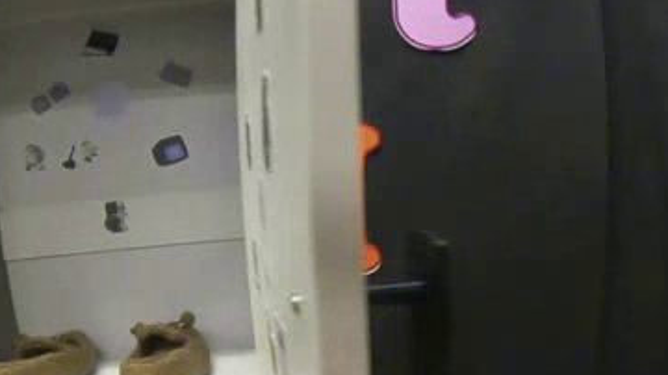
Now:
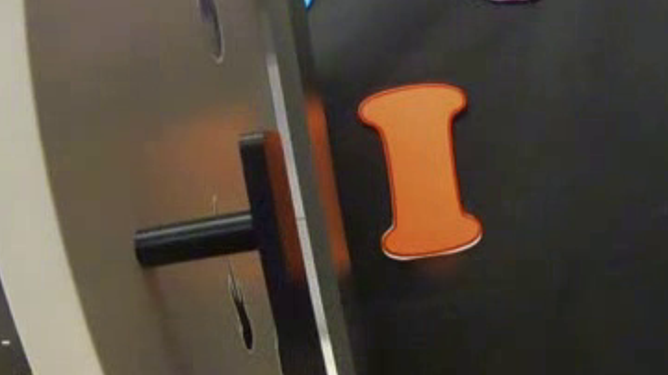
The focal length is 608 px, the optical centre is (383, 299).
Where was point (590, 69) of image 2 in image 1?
[494, 119]
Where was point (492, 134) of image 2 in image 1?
[400, 172]
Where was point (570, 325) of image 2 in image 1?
[449, 351]
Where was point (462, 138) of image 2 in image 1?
[368, 172]
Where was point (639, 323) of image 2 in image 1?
[512, 352]
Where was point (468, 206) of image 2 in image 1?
[365, 236]
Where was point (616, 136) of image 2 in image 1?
[508, 181]
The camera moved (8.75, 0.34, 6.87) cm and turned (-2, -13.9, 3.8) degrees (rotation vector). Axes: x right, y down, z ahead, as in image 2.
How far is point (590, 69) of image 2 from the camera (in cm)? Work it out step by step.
In image 1: (494, 119)
Lens distortion: too large to triangulate
Depth: about 102.1 cm
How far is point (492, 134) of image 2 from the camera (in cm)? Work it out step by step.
In image 1: (400, 172)
Lens distortion: too large to triangulate
Depth: about 106.8 cm
